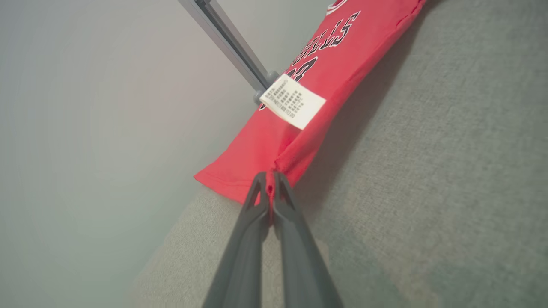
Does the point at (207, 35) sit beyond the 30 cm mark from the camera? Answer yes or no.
yes
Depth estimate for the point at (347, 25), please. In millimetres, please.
It's about 245 mm away.
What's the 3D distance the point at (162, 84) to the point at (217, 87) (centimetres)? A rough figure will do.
approx 12 cm
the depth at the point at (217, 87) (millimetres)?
Roughly 517 mm from the viewpoint.
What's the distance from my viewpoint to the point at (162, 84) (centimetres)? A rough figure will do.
About 44 cm from the camera.
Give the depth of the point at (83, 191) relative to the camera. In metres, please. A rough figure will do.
About 0.41 m.
